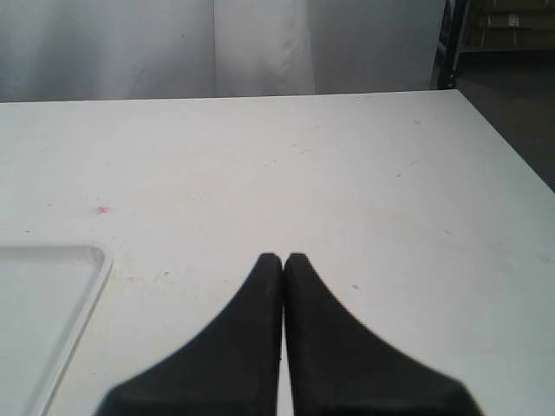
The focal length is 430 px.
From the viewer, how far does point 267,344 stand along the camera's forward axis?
0.235ft

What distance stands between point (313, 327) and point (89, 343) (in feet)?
0.935

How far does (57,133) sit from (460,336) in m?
0.543

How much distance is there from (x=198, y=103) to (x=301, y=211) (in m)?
0.314

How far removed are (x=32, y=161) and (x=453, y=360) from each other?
1.649 ft

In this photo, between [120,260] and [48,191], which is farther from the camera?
[48,191]

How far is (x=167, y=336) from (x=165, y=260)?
0.266 feet

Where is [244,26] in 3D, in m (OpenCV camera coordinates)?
(-0.053, -0.279, 0.728)

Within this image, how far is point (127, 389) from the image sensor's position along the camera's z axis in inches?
2.20

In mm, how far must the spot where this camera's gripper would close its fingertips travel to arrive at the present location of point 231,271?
250

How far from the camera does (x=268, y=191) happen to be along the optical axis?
18.09 inches

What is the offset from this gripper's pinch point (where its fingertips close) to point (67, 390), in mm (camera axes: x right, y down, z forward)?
(-138, 97, 162)

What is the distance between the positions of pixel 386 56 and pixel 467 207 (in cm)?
48.1

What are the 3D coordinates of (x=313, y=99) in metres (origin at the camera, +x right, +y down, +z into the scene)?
(0.058, -0.142, 0.663)

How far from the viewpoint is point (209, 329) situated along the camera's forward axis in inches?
3.08

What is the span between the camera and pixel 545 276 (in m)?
0.353

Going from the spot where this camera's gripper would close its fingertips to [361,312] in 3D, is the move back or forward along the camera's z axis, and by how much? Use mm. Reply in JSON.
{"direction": "forward", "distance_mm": 206}

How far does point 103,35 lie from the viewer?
0.763 m

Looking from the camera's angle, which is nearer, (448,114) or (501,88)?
(448,114)

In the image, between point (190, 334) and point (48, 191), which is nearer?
point (190, 334)

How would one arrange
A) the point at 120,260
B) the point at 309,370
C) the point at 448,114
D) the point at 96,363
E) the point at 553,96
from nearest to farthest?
the point at 309,370 < the point at 96,363 < the point at 120,260 < the point at 448,114 < the point at 553,96

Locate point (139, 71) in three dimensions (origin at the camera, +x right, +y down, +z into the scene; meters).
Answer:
(-0.254, -0.221, 0.795)

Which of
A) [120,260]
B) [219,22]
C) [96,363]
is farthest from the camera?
[219,22]

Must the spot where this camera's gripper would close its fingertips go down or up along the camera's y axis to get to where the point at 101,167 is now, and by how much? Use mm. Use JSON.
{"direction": "up", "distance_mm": 61}

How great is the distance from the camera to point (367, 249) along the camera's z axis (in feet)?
1.256

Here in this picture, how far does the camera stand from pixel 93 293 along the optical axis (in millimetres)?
346

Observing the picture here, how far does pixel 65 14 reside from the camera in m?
0.746
